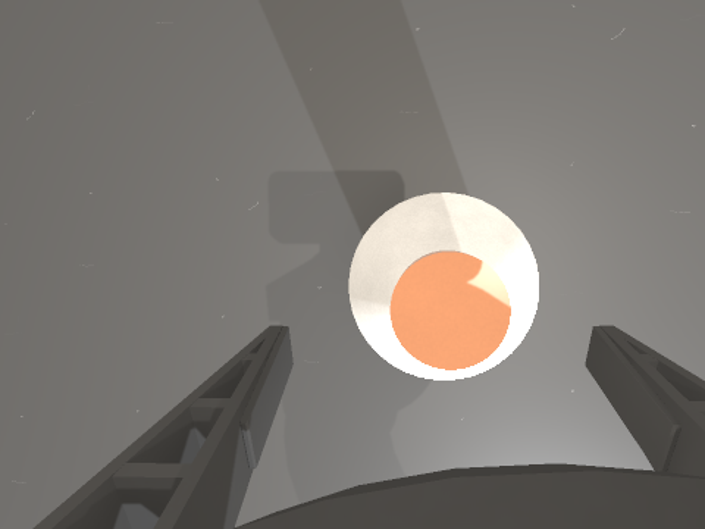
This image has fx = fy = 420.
From the camera, how far is the bottle located at (444,288)? Give it in cm. 10.4 cm.
Say the depth of the spot at pixel (172,391). Give it in cm. 30.5 cm.
Any idea how far the spot at pixel (172,391) is from the bottle located at (444,288)? Give it in cm. 26.3 cm.
